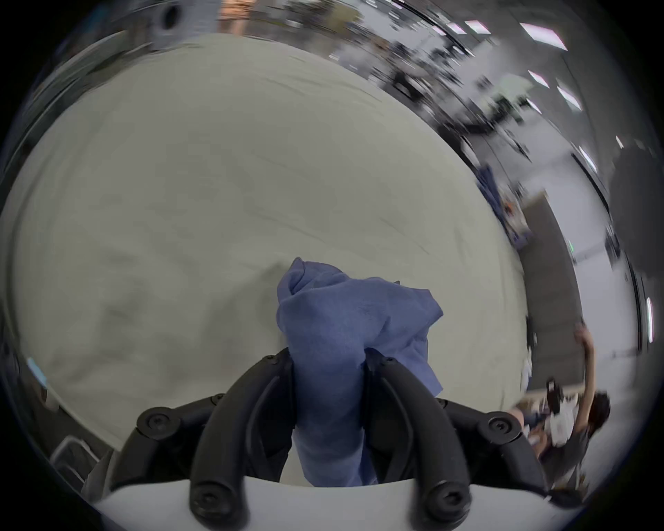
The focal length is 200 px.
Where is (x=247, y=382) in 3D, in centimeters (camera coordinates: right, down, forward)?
(-3.6, 5.0, 7.0)

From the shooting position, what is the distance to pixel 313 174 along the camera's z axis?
25.6 centimetres

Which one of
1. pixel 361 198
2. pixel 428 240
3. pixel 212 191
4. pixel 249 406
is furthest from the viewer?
pixel 428 240

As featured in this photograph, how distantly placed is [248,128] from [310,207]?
16.7 cm

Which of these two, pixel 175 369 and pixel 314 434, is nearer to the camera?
pixel 314 434

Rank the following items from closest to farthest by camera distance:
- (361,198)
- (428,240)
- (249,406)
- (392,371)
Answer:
(249,406)
(392,371)
(361,198)
(428,240)

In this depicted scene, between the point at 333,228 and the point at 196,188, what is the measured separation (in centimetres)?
17.1

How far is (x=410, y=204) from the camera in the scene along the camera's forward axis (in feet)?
1.13

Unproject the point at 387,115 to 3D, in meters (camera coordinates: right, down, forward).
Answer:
(0.176, -0.478, 0.485)

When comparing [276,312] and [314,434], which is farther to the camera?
[276,312]

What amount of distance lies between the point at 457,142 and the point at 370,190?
8.222ft

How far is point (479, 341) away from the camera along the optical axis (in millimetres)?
342

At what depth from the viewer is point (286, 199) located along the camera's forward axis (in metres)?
0.22

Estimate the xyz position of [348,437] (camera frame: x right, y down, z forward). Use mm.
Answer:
(9, 95, 81)

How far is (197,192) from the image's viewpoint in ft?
0.57

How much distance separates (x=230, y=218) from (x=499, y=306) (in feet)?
2.34

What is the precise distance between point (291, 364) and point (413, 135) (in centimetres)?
71.2

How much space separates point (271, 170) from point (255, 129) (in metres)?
0.09

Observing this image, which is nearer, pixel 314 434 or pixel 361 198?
pixel 314 434

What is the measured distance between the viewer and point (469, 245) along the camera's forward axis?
43.5 cm

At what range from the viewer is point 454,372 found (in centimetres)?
27.3

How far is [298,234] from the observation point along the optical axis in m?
0.22

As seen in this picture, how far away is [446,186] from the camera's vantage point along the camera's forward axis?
489 mm
